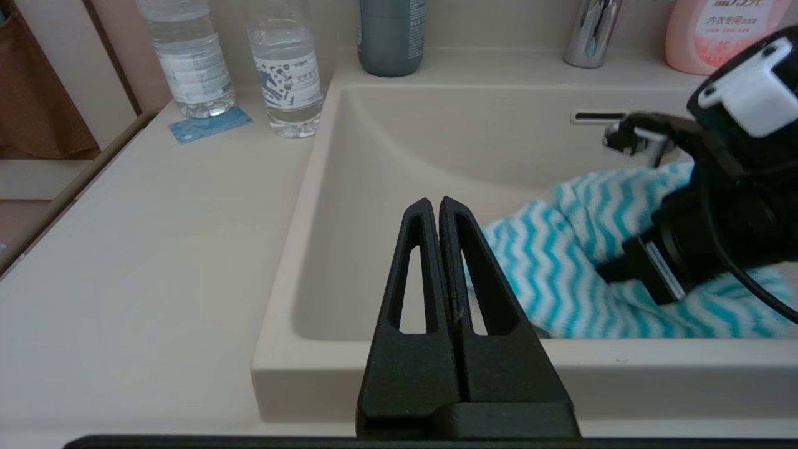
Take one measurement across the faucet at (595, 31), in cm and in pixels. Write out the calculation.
Physical size: about 4.3 cm
Endpoints: (574, 25), (610, 36)
Apparent size = sqrt((610 - 574)^2 + (36 - 25)^2) = 38 px
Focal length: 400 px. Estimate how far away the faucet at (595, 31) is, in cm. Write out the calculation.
Distance from the camera = focal length * physical size / apparent size = 400 * 4.3 / 38 = 45.3 cm
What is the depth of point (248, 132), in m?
0.46
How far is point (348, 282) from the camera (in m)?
0.30
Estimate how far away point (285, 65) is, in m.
0.40
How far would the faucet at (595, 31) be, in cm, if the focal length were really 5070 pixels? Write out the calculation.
Distance from the camera = focal length * physical size / apparent size = 5070 * 4.3 / 38 = 573.7 cm
